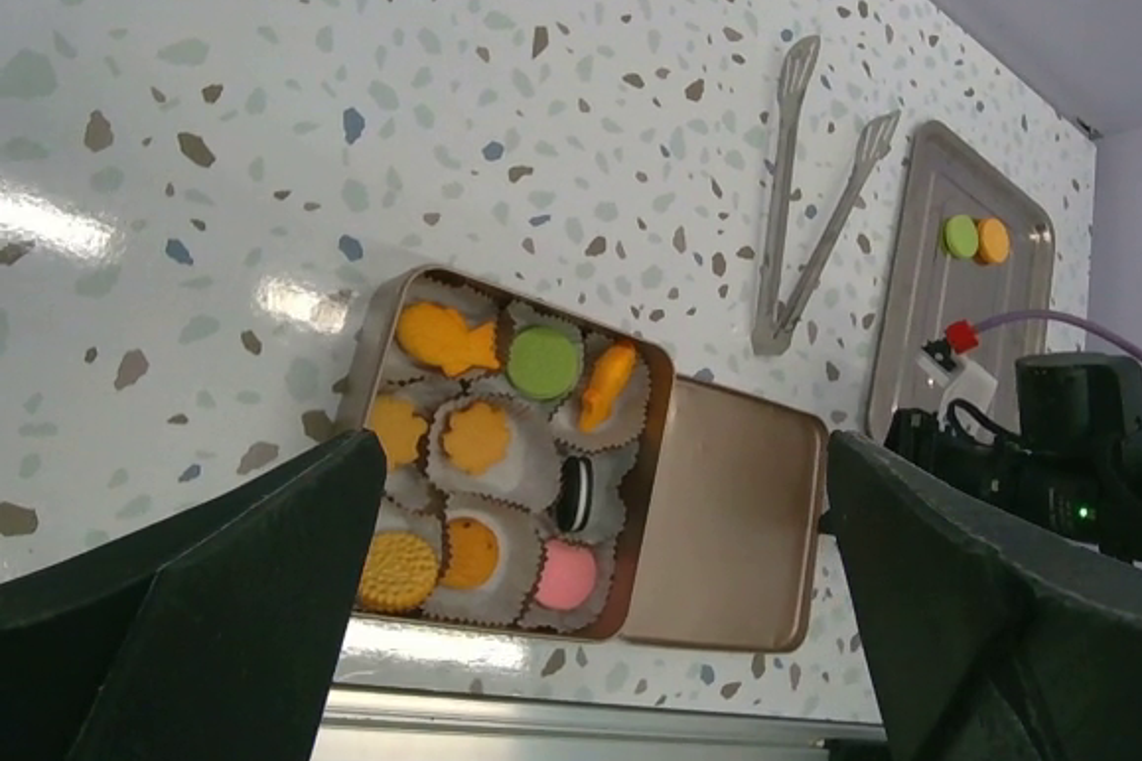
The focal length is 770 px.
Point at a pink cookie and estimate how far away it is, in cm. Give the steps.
Pixel: (567, 580)
Endpoints: (561, 609), (574, 545)
Apparent size = √((574 − 561)² + (609 − 545)²) = 65 px
Actual size ≈ 3.9 cm
Depth = focal length × actual size ÷ apparent size = 770 × 3.9 ÷ 65 = 46.2 cm
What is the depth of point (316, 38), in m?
0.443
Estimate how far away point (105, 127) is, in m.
0.379
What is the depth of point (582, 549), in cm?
48.4
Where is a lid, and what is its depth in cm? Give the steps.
Pixel: (724, 574)
Endpoints: (710, 647), (762, 400)
Apparent size = √((762 − 710)² + (647 − 400)²) = 252 px
Actual size ≈ 18.7 cm
Depth = focal length × actual size ÷ apparent size = 770 × 18.7 ÷ 252 = 57.1 cm
